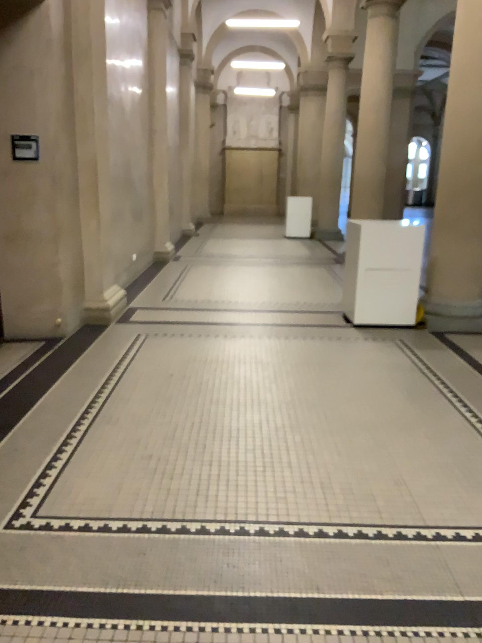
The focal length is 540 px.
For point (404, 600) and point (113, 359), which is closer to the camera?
point (404, 600)

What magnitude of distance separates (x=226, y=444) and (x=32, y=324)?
260 centimetres

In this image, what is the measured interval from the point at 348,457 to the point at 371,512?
0.48 metres

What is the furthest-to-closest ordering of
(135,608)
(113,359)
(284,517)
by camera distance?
(113,359) > (284,517) > (135,608)

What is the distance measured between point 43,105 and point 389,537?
13.2 feet

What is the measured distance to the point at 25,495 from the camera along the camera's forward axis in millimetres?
2395

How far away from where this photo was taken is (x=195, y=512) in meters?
2.31

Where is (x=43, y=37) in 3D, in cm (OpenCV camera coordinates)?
(-155, -220, 423)

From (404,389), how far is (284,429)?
43.0 inches

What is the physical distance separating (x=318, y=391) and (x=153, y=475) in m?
1.44

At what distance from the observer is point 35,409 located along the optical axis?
330 cm

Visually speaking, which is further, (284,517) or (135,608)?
(284,517)

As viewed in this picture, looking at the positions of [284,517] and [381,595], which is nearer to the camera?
[381,595]

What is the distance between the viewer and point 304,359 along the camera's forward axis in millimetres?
4289

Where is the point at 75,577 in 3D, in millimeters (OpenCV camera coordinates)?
(-591, 915, 1922)

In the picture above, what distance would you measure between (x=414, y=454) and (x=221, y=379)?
4.83 ft

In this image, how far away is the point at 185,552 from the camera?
81.0 inches

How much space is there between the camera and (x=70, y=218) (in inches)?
184

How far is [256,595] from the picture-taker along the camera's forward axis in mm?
1854

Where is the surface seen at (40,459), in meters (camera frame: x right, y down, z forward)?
(-1.00, 0.69, 2.69)

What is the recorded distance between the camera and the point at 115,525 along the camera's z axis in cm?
221

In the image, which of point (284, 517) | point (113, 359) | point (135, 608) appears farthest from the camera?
point (113, 359)

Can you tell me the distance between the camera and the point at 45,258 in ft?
15.2
